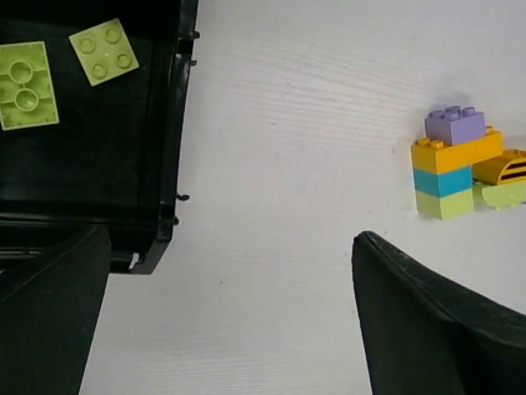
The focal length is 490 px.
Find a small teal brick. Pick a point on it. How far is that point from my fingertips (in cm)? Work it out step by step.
Where the fingertips would meet: at (226, 239), depth ~ 14.9 cm
Small teal brick: at (440, 185), depth ~ 37.5 cm
Ahead = object depth - fingertip depth = 37.5 - 14.9 = 22.6 cm
Right of the fingertips ~ 15.6 cm
Down from the fingertips ~ -1.6 cm
Straight-line distance = sqrt(ahead**2 + right**2 + down**2) = sqrt(22.6**2 + 15.6**2 + (-1.6)**2) = 27.5 cm
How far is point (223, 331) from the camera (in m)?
0.38
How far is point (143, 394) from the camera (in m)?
0.37
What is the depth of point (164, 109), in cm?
26.1
